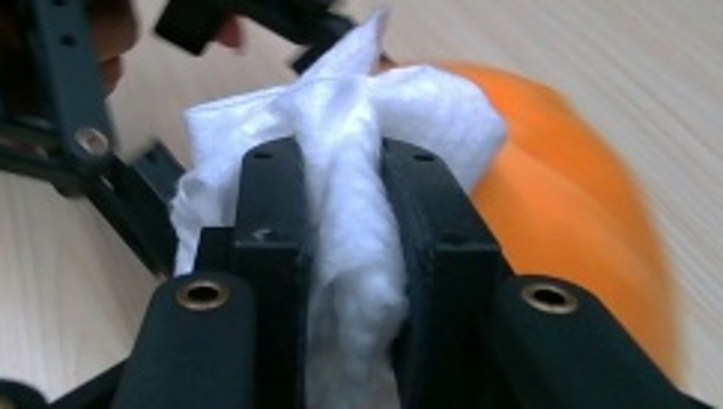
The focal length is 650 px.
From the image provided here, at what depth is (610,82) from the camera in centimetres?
35.9

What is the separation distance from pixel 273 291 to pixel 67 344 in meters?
0.18

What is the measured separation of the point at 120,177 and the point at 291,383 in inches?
2.90

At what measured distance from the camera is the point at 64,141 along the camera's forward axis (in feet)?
0.40

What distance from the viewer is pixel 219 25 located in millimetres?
188

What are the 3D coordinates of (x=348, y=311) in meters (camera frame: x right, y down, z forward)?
(-0.002, 0.012, 0.078)

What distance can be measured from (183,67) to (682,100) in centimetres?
25.9

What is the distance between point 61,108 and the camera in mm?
122

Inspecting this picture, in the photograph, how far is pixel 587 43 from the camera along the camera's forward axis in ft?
1.25

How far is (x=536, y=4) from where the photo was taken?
398 mm

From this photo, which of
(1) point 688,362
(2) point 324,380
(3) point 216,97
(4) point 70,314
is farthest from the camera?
(3) point 216,97

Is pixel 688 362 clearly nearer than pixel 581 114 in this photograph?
Yes

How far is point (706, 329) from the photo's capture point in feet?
0.89

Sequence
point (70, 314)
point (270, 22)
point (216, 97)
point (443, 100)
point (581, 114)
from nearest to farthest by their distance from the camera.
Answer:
1. point (443, 100)
2. point (270, 22)
3. point (70, 314)
4. point (216, 97)
5. point (581, 114)

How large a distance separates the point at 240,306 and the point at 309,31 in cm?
12.8

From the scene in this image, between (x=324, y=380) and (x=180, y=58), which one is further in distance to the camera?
(x=180, y=58)

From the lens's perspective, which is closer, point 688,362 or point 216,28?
point 216,28

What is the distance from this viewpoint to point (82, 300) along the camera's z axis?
22.9 centimetres

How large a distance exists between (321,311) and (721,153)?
0.31 m

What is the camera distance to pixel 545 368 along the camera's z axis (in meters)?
0.06

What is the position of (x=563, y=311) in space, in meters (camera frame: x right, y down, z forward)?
(0.020, 0.010, 0.069)

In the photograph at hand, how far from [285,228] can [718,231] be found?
282 mm

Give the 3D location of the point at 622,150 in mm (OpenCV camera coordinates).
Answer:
(122, -27, 327)
